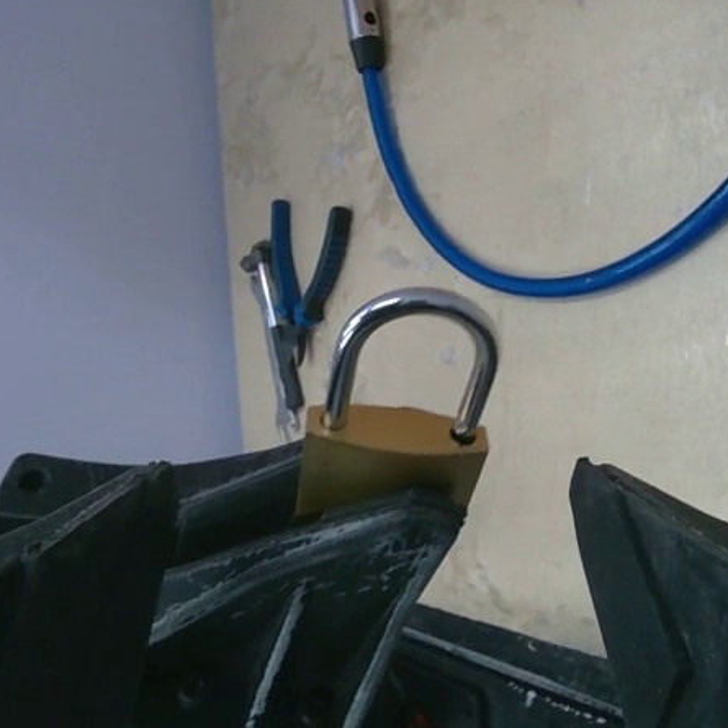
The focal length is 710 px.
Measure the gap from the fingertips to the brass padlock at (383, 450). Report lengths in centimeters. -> The fingertips are 1.2 cm from the brass padlock at (383, 450).
